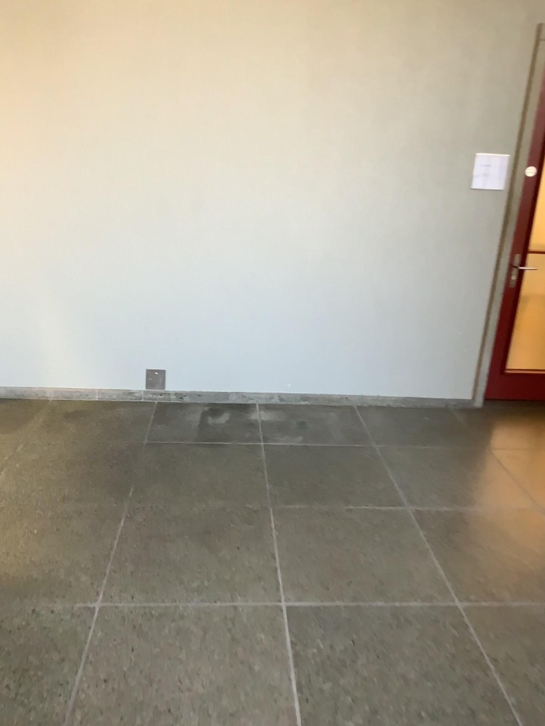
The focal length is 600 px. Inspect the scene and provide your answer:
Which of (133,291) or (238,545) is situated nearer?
(238,545)

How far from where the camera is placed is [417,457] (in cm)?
355

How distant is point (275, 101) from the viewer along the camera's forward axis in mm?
3612

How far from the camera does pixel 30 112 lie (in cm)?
352

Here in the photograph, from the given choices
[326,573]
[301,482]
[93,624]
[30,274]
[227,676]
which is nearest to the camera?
[227,676]

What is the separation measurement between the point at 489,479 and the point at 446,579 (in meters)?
0.97

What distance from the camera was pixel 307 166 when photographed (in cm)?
375

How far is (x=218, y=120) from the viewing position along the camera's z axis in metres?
3.62

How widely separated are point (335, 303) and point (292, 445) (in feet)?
3.43

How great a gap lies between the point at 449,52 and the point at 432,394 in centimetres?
221

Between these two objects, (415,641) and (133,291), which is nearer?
(415,641)

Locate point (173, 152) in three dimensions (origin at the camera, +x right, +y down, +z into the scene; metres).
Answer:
(-0.60, -1.28, 3.66)

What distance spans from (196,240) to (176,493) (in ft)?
5.44

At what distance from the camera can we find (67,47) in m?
3.43

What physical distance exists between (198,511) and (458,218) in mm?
2498

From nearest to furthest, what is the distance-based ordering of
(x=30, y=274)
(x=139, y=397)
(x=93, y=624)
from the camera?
(x=93, y=624), (x=30, y=274), (x=139, y=397)

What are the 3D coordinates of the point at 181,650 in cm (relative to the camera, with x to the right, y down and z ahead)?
(-31, 98, 206)

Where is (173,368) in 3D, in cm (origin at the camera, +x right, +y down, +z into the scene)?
(-68, 4, 411)

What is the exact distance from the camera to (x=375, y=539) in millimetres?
2740

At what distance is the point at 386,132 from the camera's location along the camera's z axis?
3716 millimetres

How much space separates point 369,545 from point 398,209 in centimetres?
218

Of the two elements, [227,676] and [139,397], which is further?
[139,397]

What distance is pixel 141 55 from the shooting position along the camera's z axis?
347cm
